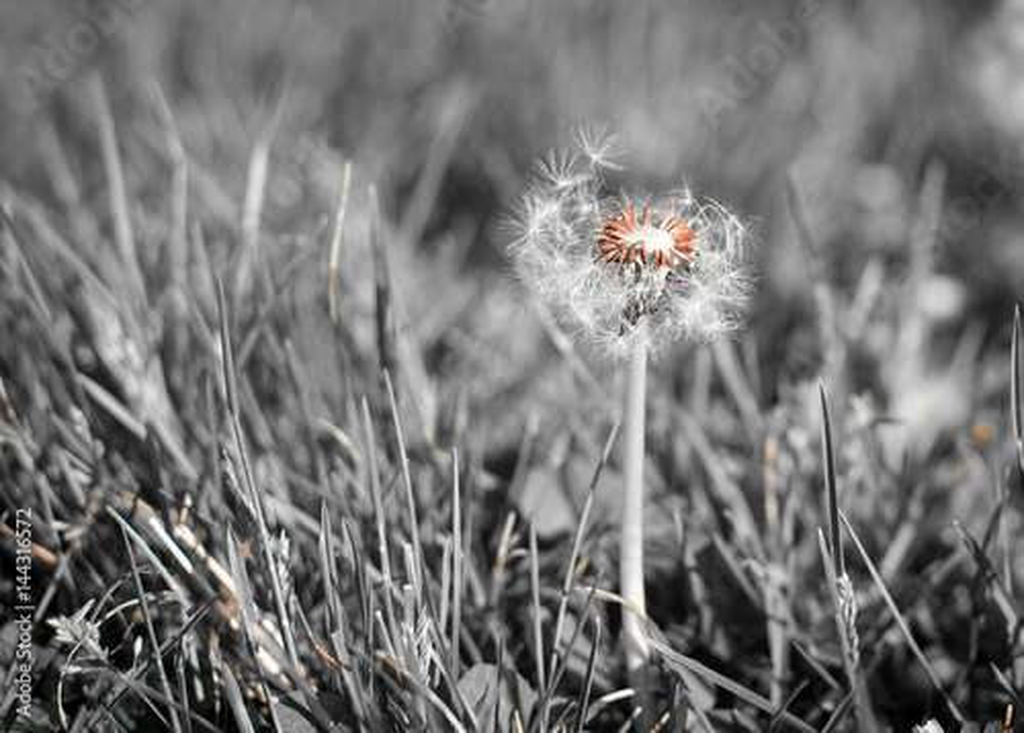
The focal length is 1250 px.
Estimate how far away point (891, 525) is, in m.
0.27
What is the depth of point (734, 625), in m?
0.25
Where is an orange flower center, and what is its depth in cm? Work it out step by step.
Pixel: (648, 242)
Endpoints: (601, 236), (697, 252)
Apparent span = √((697 − 601)² + (252 − 236)²) = 97 px
Actual span ≈ 1.5 cm
Depth = focal length × actual span ÷ apparent span = 1250 × 1.5 ÷ 97 = 19.3 cm
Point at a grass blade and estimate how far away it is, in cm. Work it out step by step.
Pixel: (902, 621)
Endpoints: (840, 512), (959, 721)
Apparent span = √((959 − 840)² + (721 − 512)²) = 241 px
Actual span ≈ 4.0 cm
Depth = focal length × actual span ÷ apparent span = 1250 × 4.0 ÷ 241 = 20.7 cm
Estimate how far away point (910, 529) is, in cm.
26.4
